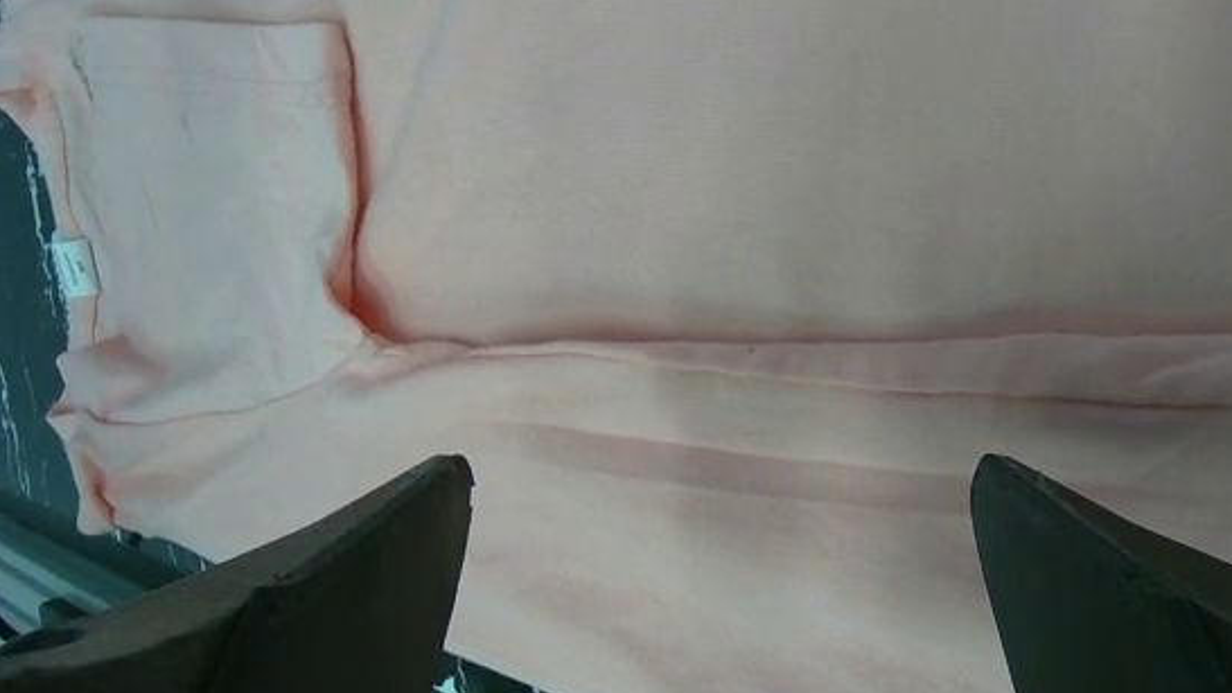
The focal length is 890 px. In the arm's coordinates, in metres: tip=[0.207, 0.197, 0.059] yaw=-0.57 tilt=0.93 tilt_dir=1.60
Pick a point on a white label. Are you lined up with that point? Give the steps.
White label: at (71, 253)
Going straight down, the gripper lands at: (845, 432)
Offset right in the image ~ -0.388 m
Offset up in the image ~ 0.034 m
Image right, in the arm's axes = (cos(yaw), sin(yaw)) = (cos(-0.57), sin(-0.57)) = (0.842, -0.540)
Image up, in the arm's axes = (-sin(yaw), cos(yaw)) = (0.540, 0.842)
Move = offset right * image right + offset up * image up = -0.388 * (0.842, -0.540) + 0.034 * (0.540, 0.842) = (-0.308, 0.238) m
Target = tip + move = (0.207, 0.197) + (-0.308, 0.238) = (-0.101, 0.435) m
Distance to move = sqrt((-0.308)**2 + 0.238**2) = 0.389 m
Lined up (within 0.02 m)? 0.389 >= 0.02, so no
